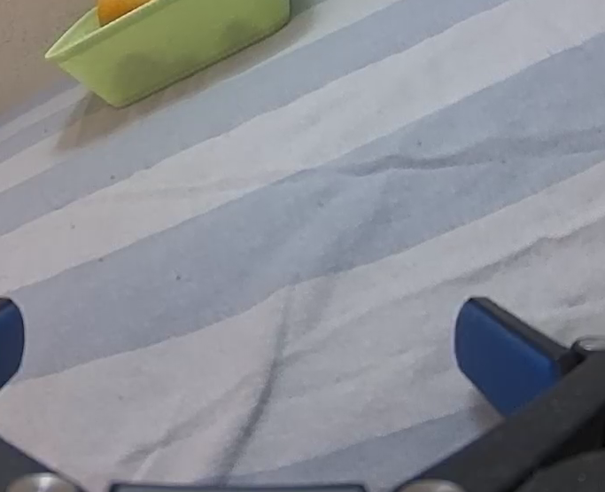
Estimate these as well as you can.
Depth of pixel (130, 52) from the viewer?
A: 10.3 cm B: 19.7 cm C: 37.8 cm

C

Find the real distance, not the image one, between pixel (70, 257) and the light green basket at (183, 26).
A: 31.2 cm B: 58.9 cm C: 111.2 cm D: 16.5 cm

D

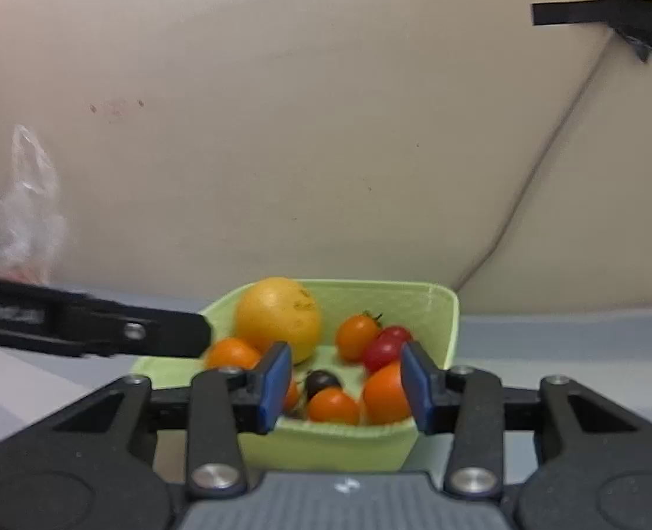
Depth of pixel (315, 57) from the viewer?
A: 33.8 cm B: 49.2 cm

A

Find the real distance, not the image one, between the basket at (442, 305) and the crumpled plastic bag at (11, 229).
A: 35.2 cm B: 16.1 cm C: 23.8 cm D: 51.9 cm

D

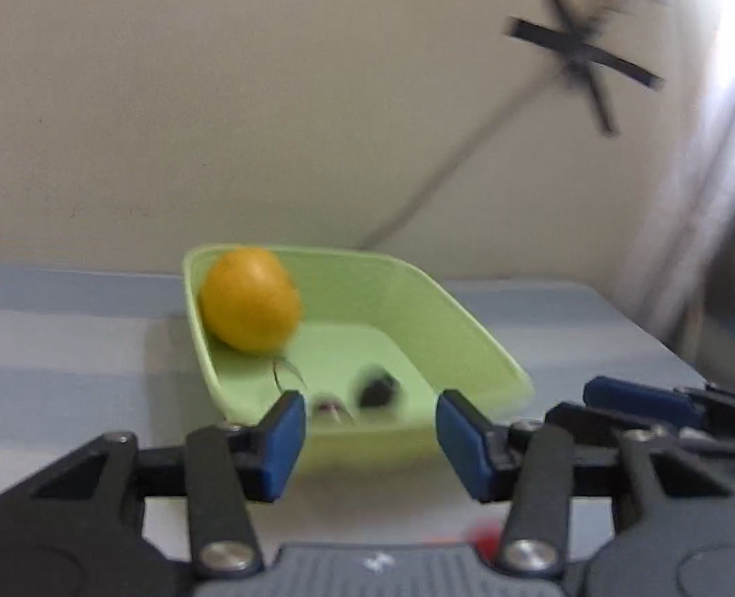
Depth of the yellow-orange fruit at (249, 299) from the viewer?
A: 54.5 cm B: 28.3 cm

B

Find the real distance, not the image one, between pixel (533, 137) and the yellow-orange fruit at (249, 299).
A: 32.5 cm B: 16.0 cm

A

